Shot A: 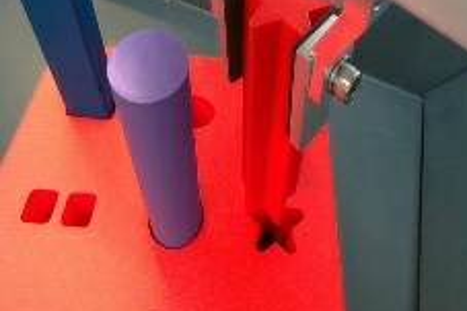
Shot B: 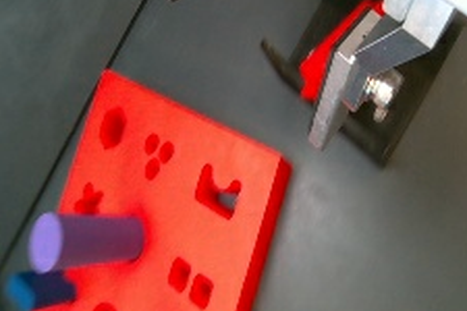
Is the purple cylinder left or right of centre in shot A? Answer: left
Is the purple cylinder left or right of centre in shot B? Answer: left
